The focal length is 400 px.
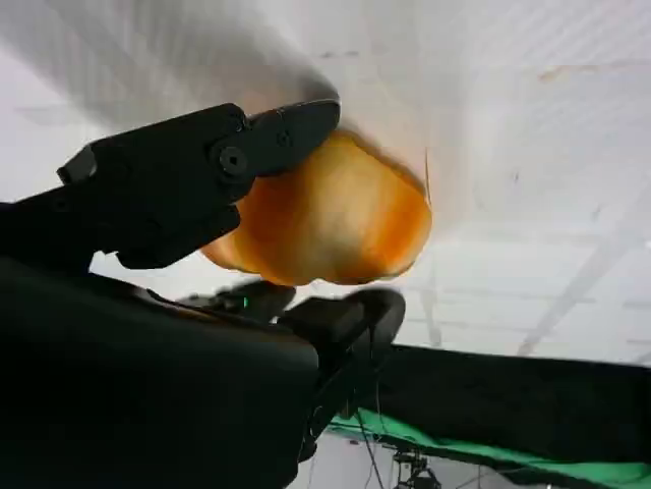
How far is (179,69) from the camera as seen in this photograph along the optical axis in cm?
13.1

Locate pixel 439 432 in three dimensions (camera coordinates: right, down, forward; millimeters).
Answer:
(190, 307, 661)

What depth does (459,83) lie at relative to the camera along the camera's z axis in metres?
0.115

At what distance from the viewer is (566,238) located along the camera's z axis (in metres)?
0.183

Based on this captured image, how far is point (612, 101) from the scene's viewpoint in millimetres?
110

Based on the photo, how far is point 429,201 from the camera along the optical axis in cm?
17.2

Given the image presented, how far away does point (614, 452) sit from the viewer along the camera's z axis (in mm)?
582

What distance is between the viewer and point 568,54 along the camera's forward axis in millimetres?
100

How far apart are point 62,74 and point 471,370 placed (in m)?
0.680

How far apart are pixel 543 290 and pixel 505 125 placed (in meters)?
0.156

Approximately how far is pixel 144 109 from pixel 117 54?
0.024 meters

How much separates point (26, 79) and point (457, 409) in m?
0.689

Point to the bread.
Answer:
[336, 218]

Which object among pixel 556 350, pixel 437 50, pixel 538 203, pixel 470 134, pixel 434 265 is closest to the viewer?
pixel 437 50

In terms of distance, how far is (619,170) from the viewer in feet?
0.444

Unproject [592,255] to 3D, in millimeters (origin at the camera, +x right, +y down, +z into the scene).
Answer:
(131, 3, 194)

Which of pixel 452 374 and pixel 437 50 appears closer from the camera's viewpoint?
pixel 437 50

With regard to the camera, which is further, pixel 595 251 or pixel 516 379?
pixel 516 379
